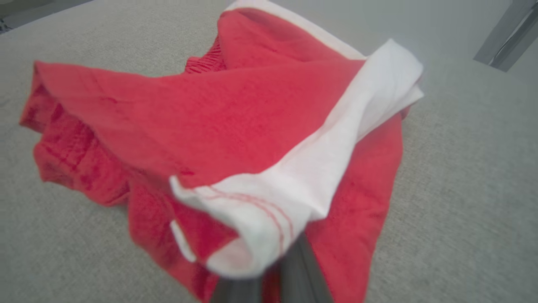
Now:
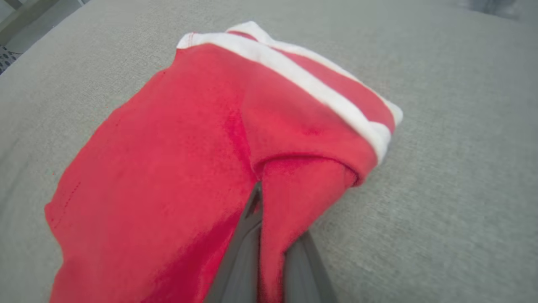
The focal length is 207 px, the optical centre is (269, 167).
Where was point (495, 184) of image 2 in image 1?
out of view
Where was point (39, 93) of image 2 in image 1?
[92, 53]
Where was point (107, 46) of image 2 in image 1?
[174, 29]
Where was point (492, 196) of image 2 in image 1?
out of view
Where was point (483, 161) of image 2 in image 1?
out of view
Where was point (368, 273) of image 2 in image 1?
[495, 236]
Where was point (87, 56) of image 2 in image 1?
[151, 32]
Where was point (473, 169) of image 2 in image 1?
out of view
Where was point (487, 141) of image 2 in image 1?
out of view
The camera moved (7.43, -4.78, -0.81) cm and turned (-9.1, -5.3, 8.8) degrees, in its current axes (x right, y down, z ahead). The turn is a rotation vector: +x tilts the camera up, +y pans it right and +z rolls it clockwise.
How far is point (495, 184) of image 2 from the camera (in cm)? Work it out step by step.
Same point in image 1: out of view, so can't triangulate
Depth by eye ≈ 10.2 cm
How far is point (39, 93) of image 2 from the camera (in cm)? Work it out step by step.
Same point in image 1: (92, 53)
Lens distortion: too large to triangulate
Depth by eye ≈ 23.8 cm
